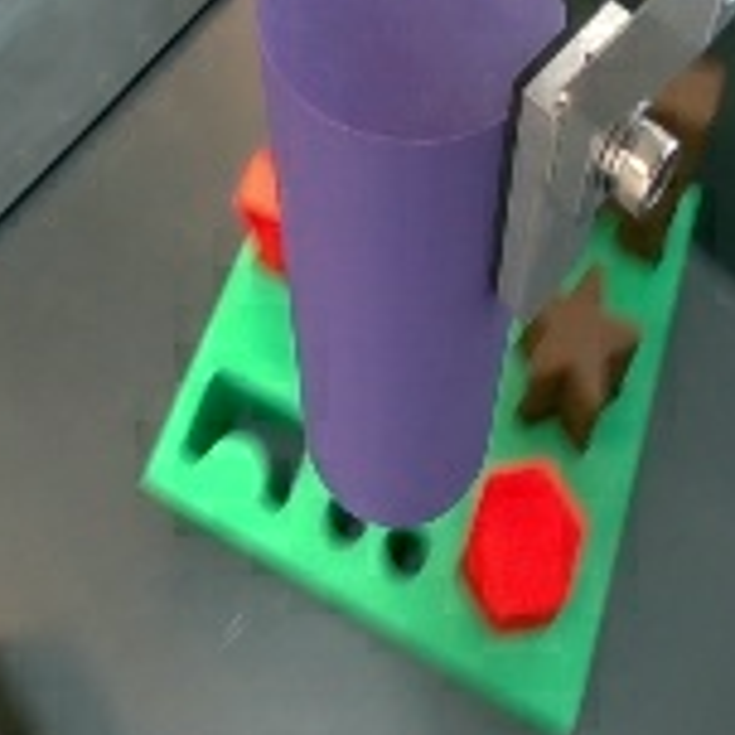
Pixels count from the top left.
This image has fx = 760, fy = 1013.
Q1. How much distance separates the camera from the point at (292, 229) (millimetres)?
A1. 141 millimetres

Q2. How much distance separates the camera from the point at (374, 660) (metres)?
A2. 0.409 metres

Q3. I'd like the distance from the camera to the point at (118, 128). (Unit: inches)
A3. 20.6 inches

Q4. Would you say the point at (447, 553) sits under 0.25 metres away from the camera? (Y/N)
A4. N

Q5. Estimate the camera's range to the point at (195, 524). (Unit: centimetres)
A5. 43.9 centimetres

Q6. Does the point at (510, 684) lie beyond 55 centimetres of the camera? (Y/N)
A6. N

